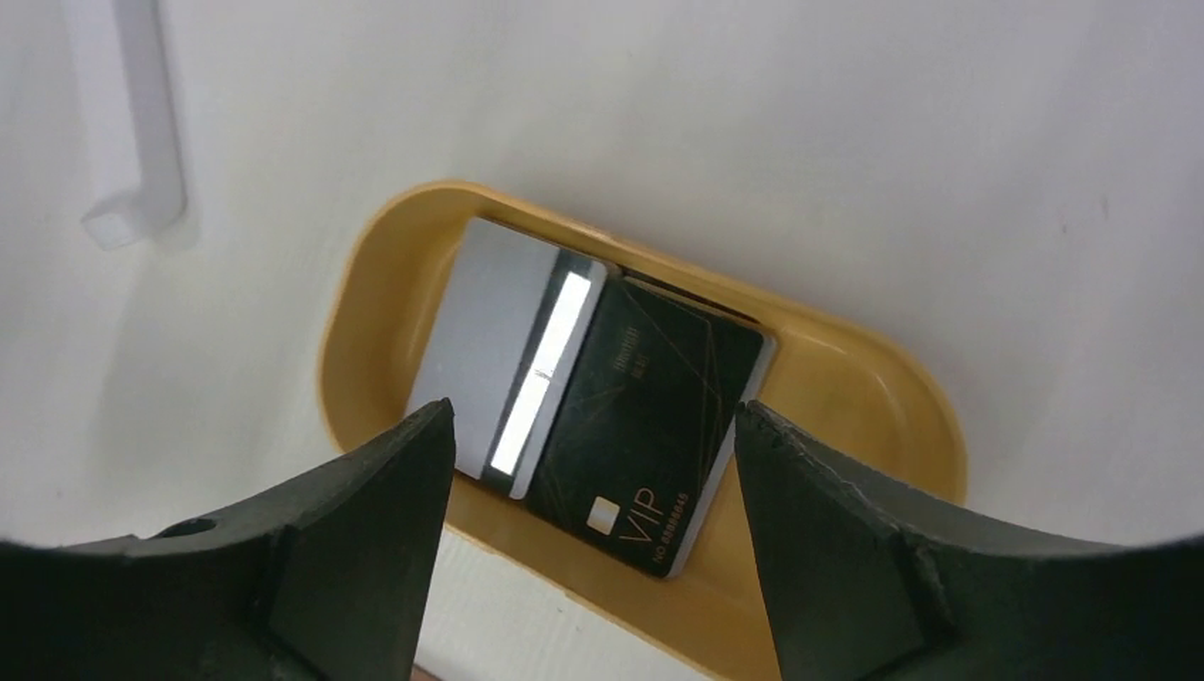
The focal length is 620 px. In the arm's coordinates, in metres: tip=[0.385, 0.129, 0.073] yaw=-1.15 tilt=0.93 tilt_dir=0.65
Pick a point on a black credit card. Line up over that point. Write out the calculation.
Black credit card: at (670, 358)
Going straight down, the gripper lands at: (639, 395)
Offset right in the image ≈ 0.010 m
Offset up in the image ≈ 0.012 m
Image right, in the arm's axes = (cos(yaw), sin(yaw)) = (cos(-1.15), sin(-1.15)) = (0.408, -0.913)
Image up, in the arm's axes = (-sin(yaw), cos(yaw)) = (0.913, 0.408)
Move = offset right * image right + offset up * image up = 0.010 * (0.408, -0.913) + 0.012 * (0.913, 0.408) = (0.015, -0.004) m
Goal = tip + move = (0.385, 0.129) + (0.015, -0.004) = (0.400, 0.125) m
Distance to move = sqrt(0.015^2 + (-0.004)^2) = 0.016 m
Lined up before moving (within 0.02 m)? 0.016 < 0.02, so yes
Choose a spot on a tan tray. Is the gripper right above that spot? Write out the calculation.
Tan tray: at (851, 389)
Going straight down, the gripper lands at: (639, 395)
Offset right in the image ≈ 0.063 m
Offset up in the image ≈ 0.002 m
Image right, in the arm's axes = (cos(yaw), sin(yaw)) = (cos(-1.15), sin(-1.15)) = (0.408, -0.913)
Image up, in the arm's axes = (-sin(yaw), cos(yaw)) = (0.913, 0.408)
Move = offset right * image right + offset up * image up = 0.063 * (0.408, -0.913) + 0.002 * (0.913, 0.408) = (0.028, -0.057) m
Goal = tip + move = (0.385, 0.129) + (0.028, -0.057) = (0.413, 0.072) m
Distance to move = sqrt(0.028^2 + (-0.057)^2) = 0.064 m
Lined up (within 0.02 m)? 0.064 >= 0.02, so no
